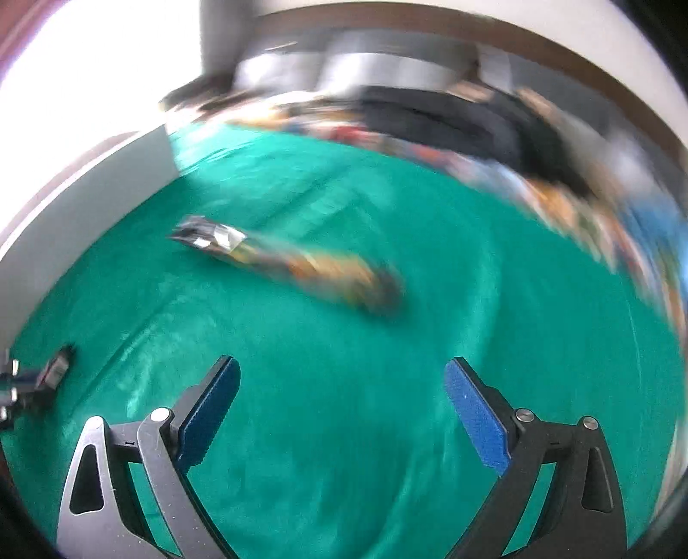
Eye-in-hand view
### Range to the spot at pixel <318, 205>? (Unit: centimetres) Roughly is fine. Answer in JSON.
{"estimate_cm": 29}

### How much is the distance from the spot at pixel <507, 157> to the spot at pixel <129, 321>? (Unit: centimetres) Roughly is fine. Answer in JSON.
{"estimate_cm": 85}

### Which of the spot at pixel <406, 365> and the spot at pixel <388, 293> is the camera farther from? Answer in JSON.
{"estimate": "spot at pixel <388, 293>"}

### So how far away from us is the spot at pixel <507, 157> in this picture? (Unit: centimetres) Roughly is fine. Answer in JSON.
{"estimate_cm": 57}

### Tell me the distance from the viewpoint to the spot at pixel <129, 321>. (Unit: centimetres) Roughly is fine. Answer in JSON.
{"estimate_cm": 18}

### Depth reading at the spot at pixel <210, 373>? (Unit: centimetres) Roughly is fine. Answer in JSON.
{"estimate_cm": 9}

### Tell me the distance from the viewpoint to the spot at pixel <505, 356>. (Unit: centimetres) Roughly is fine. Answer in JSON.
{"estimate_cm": 17}

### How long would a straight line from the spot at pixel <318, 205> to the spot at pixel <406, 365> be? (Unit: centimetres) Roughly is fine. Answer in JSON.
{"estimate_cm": 20}

